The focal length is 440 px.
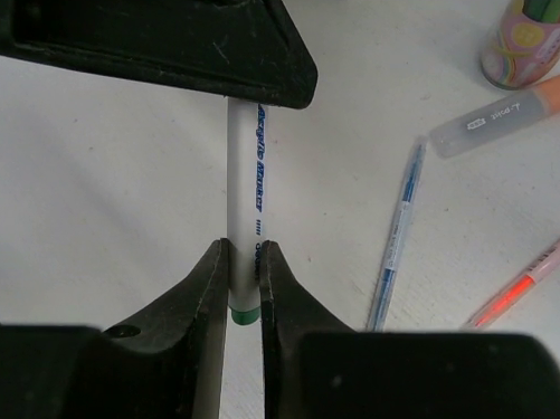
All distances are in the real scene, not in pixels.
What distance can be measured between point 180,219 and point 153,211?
2.3 cm

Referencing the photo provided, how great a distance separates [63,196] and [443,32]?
1.088 ft

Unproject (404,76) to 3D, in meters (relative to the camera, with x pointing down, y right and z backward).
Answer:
(-0.103, 0.096, -0.340)

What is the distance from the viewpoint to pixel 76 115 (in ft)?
1.221

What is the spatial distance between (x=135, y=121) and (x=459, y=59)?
263 millimetres

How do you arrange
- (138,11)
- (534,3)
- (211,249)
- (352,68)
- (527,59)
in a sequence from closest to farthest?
1. (138,11)
2. (211,249)
3. (534,3)
4. (527,59)
5. (352,68)

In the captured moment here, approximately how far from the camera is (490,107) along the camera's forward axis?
0.307m

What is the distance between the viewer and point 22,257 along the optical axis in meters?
0.334

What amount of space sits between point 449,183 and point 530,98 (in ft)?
0.259

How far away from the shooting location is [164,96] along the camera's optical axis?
36.5 cm

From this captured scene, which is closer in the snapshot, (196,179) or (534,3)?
(534,3)

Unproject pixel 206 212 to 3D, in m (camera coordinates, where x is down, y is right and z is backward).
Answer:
(0.002, -0.055, -0.326)

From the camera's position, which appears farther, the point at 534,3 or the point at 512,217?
the point at 512,217

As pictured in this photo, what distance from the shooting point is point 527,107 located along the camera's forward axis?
0.301 meters

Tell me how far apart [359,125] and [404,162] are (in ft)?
0.144

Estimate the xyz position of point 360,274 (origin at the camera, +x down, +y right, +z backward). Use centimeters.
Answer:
(4.3, 5.4, -29.6)

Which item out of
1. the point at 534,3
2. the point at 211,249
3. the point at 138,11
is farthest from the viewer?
the point at 534,3

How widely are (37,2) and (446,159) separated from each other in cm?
28.2

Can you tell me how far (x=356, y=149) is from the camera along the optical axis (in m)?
0.326

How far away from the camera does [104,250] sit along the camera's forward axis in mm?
327

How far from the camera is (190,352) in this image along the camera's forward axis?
66 mm

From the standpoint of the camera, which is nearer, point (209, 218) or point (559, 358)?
point (559, 358)

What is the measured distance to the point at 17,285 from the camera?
0.327m
